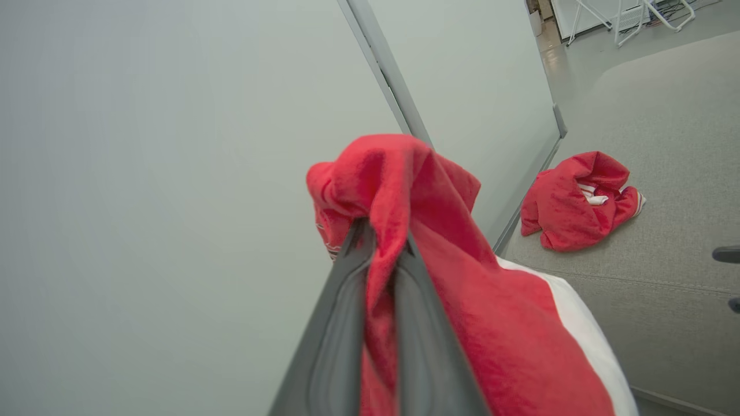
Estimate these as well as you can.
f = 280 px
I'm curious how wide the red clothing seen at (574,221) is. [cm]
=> 13.3
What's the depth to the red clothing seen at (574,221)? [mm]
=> 433
